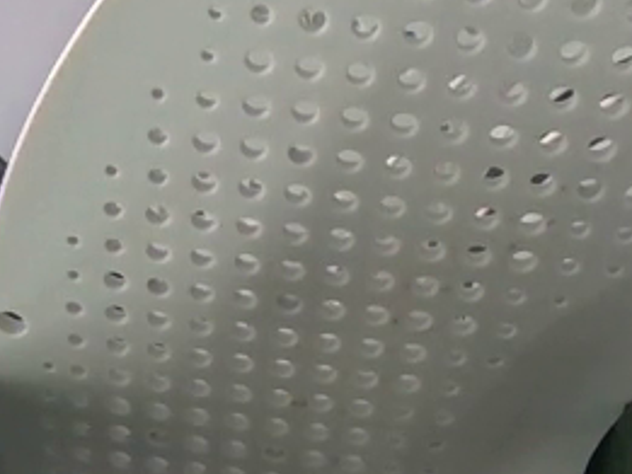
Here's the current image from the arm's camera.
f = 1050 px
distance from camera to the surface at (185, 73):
0.097 m
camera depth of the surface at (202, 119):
0.100 m
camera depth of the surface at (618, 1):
0.092 m
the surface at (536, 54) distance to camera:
0.095 m
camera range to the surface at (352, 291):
0.109 m
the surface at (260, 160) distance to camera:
0.102 m
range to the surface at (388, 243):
0.107 m
